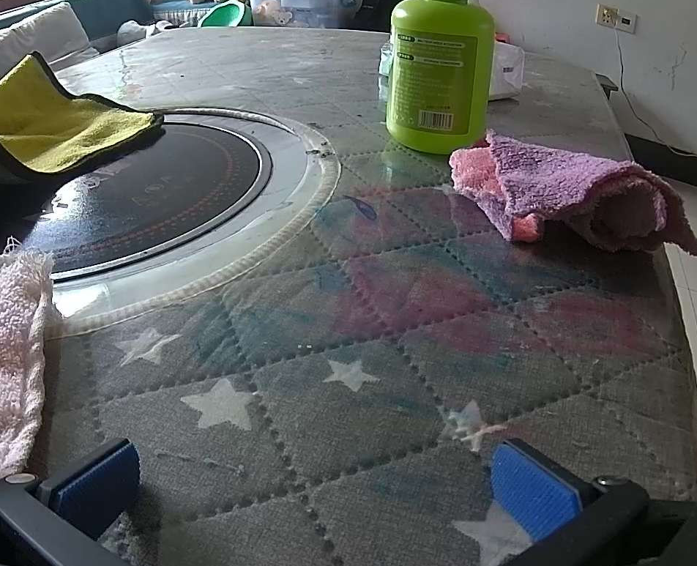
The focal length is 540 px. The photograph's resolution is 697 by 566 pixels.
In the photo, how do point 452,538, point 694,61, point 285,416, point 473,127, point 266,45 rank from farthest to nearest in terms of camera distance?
point 694,61, point 266,45, point 473,127, point 285,416, point 452,538

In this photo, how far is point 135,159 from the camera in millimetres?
356

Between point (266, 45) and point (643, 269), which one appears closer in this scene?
point (643, 269)

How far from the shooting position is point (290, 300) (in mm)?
218

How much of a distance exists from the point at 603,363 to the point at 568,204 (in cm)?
8.0

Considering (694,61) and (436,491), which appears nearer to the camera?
(436,491)

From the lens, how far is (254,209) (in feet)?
0.946

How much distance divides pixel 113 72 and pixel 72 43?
171.8cm

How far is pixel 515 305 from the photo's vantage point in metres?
0.221

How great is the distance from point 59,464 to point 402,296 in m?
0.145

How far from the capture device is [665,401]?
17.7 cm

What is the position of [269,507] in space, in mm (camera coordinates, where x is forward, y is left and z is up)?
(140, 21, -62)

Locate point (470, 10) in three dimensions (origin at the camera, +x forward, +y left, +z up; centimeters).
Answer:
(30.7, -7.8, 17.1)

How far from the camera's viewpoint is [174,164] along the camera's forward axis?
1.141 ft

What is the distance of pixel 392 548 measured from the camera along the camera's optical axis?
0.131 metres

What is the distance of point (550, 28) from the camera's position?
1.987m

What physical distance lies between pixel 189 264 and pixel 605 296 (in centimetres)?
19.0

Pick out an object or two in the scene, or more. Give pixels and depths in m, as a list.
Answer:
- green bottle [440, 63]: 0.315 m
- table [389, 337]: 0.201 m
- black hob [184, 191]: 0.312 m
